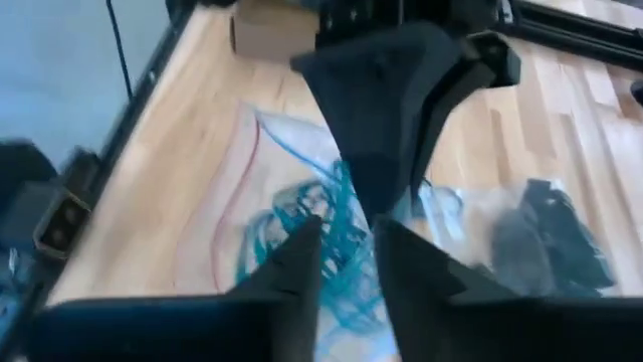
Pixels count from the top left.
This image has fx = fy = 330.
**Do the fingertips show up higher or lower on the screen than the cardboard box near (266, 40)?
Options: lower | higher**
lower

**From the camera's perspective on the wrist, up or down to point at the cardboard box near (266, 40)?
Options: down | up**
up

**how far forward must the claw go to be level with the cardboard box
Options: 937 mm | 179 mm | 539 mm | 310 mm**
310 mm

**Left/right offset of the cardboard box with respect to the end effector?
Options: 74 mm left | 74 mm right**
74 mm left

